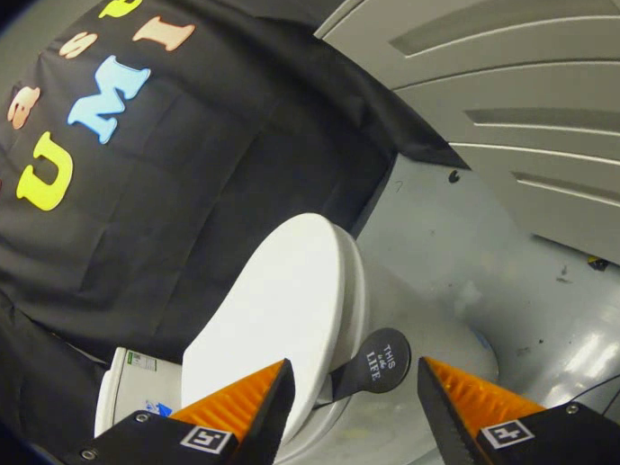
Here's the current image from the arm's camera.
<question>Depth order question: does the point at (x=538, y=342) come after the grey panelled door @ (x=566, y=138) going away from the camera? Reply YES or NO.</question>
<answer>YES</answer>
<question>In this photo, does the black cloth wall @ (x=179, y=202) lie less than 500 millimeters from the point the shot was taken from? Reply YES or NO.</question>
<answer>NO</answer>
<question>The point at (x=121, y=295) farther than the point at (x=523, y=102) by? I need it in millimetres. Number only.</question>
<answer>779</answer>
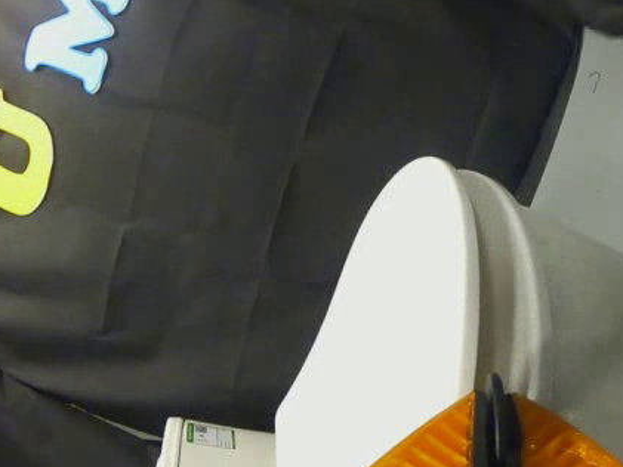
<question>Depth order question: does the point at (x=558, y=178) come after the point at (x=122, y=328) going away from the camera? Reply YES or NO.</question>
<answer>NO</answer>
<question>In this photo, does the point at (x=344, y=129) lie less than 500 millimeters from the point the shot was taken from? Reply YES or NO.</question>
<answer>NO</answer>
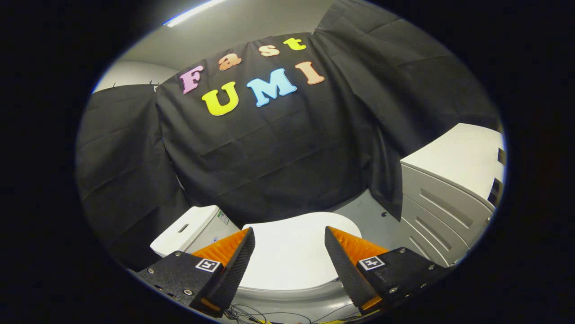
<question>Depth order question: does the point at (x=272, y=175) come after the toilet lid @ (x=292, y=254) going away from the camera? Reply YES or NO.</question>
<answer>YES</answer>
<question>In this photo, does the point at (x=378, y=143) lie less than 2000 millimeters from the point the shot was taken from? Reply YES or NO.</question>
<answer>YES</answer>
